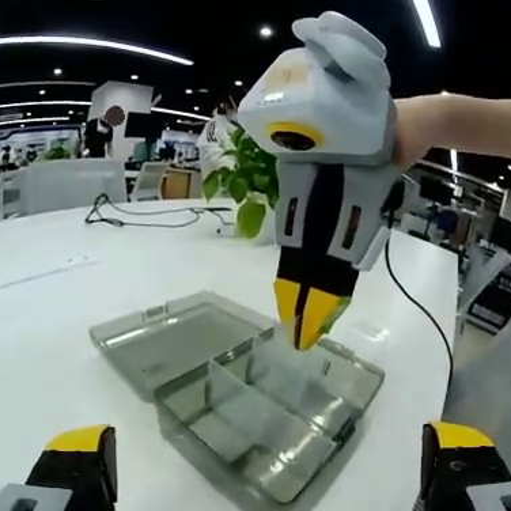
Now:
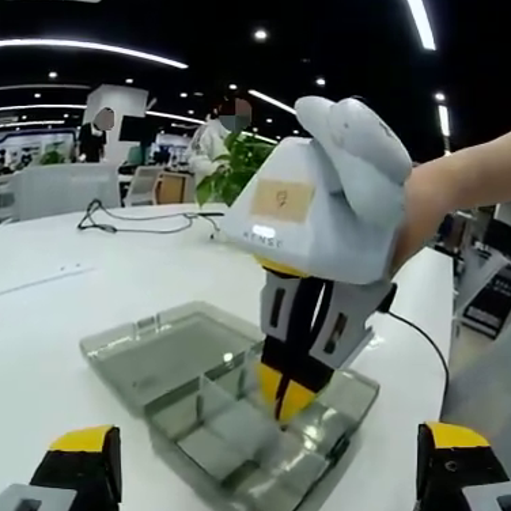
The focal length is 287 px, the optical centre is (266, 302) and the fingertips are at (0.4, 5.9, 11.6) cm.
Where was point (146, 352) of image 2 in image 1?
[154, 341]
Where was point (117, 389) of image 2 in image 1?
[127, 375]
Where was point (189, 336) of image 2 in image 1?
[198, 325]
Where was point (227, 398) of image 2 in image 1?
[236, 383]
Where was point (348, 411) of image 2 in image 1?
[354, 398]
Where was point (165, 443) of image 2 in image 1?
[174, 427]
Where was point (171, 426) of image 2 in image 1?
[181, 409]
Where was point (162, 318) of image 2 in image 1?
[170, 308]
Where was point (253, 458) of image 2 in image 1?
[260, 443]
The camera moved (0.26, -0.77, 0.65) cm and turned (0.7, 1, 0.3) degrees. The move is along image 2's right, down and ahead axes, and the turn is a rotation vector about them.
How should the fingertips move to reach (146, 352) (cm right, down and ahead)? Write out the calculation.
Same point in image 1: (154, 341)
Lens distortion: small
Corrected for the turn = (154, 341) rotated by (-0.7, -1, -0.3) degrees = (148, 345)
Shift in y = 345 − 352 = -7 px, too small to triangulate
Depth ≈ 25.1 cm
Right of the camera ≈ -11.4 cm
Down from the camera ≈ 4.7 cm
Offset = (right, down, depth) − fingertips = (-11.4, 4.7, 25.1) − (0.4, 5.9, 11.6) = (-11.8, -1.2, 13.5) cm
Between the fingers? no
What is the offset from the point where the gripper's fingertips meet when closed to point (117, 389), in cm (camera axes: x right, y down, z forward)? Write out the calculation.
Same point in image 1: (127, 375)
Lens distortion: too large to triangulate
Depth ≈ 19.6 cm
Right of the camera ≈ -11.7 cm
Down from the camera ≈ 6.8 cm
Offset = (right, down, depth) − fingertips = (-11.7, 6.8, 19.6) − (0.4, 5.9, 11.6) = (-12.1, 0.9, 8.0) cm
Between the fingers? no
